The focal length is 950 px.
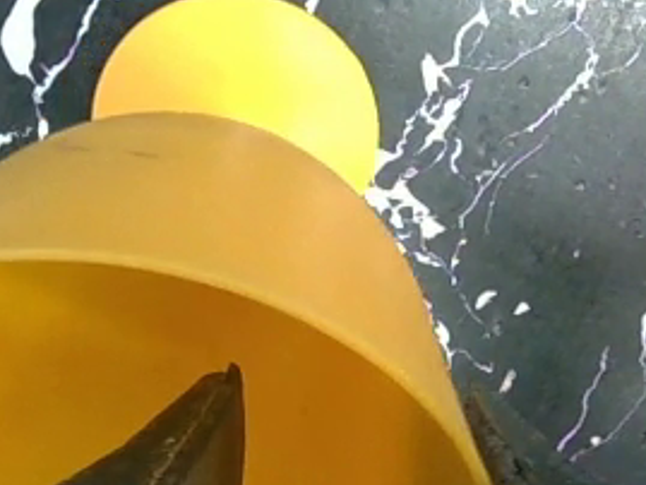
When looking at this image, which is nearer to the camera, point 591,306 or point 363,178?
point 363,178

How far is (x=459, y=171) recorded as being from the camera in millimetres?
260

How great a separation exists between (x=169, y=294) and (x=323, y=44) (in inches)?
3.63

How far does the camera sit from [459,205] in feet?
0.864

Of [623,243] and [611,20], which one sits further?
[623,243]

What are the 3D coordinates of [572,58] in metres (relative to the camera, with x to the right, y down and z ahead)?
(0.067, -0.049, 0.253)

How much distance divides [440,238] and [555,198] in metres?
0.034

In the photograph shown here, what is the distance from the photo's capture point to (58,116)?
250mm

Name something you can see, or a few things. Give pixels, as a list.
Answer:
- bowl (162, 397)

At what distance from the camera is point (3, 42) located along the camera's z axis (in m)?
0.243

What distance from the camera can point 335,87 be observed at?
243 millimetres

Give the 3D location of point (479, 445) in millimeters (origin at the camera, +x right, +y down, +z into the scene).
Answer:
(20, 25, 116)

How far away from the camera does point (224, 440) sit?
130 mm

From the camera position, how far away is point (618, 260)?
0.272 m

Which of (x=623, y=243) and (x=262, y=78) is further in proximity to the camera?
(x=623, y=243)

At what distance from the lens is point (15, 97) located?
24.7 centimetres

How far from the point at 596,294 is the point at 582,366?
0.023 metres
